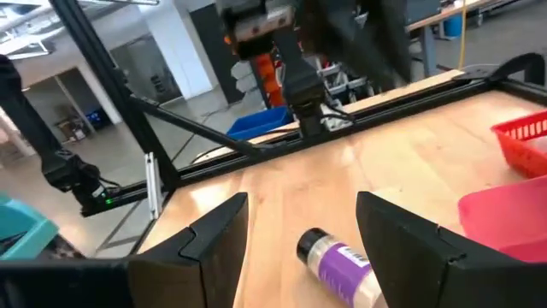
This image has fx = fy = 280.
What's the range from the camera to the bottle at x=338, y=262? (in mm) 268
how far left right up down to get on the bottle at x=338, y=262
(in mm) right by 52 and down by 136
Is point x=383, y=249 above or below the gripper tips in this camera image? below
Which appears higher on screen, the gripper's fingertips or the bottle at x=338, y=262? the gripper's fingertips
